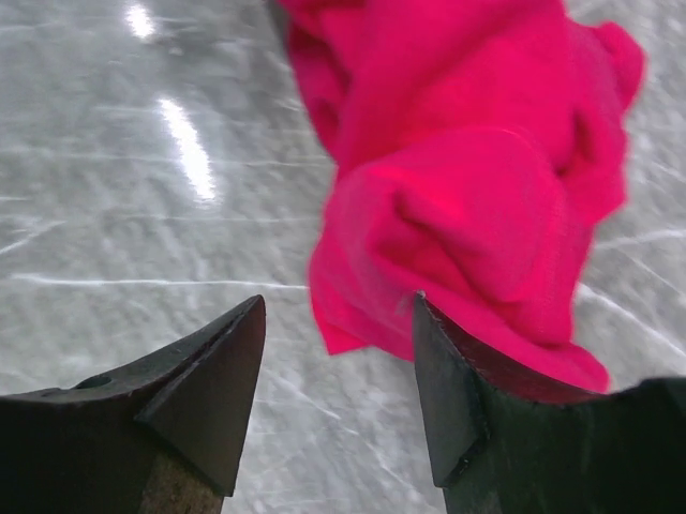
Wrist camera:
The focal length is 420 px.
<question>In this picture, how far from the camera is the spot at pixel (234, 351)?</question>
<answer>111 millimetres</answer>
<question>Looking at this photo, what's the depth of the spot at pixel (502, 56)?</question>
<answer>170 millimetres</answer>
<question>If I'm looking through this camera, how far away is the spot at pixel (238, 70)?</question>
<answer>250 millimetres</answer>
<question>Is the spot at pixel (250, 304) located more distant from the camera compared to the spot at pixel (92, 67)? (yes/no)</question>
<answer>No</answer>
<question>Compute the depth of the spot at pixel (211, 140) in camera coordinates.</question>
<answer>254 millimetres</answer>
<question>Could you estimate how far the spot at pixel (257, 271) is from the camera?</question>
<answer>261 millimetres</answer>
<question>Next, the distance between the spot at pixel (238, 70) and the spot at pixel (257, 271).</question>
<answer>121 millimetres</answer>
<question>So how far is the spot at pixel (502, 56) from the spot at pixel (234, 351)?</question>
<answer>153 millimetres</answer>
